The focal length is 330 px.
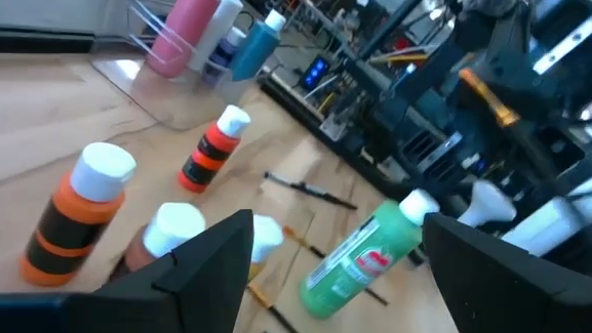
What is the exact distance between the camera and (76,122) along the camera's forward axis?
0.886 ft

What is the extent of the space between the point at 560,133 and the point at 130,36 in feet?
1.47

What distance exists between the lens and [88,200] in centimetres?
18.3

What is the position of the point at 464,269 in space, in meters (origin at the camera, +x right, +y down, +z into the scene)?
(0.042, 0.026, 0.081)

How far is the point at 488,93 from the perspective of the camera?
26.6 centimetres

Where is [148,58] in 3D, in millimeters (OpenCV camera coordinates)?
(-170, -124, 389)

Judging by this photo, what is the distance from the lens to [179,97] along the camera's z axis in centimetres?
37.7

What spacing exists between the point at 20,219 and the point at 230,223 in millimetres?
178

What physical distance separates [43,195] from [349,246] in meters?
0.24

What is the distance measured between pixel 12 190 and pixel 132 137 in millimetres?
100

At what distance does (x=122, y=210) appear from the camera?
0.24 m

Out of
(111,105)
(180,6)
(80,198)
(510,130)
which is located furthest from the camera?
(180,6)

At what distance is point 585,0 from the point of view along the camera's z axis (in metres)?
0.23

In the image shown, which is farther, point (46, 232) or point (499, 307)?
point (46, 232)

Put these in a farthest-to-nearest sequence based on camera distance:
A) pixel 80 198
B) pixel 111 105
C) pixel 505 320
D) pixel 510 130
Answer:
pixel 111 105 > pixel 510 130 > pixel 80 198 > pixel 505 320

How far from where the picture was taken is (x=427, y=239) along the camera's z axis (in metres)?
0.10

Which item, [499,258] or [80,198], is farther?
[80,198]

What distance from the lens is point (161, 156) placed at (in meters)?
0.30

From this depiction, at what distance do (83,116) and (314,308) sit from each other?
0.837 ft

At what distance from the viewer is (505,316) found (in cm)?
6.7

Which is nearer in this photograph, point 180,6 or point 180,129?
point 180,129

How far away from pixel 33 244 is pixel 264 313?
0.515ft

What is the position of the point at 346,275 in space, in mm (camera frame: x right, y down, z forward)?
(47, 101, 306)
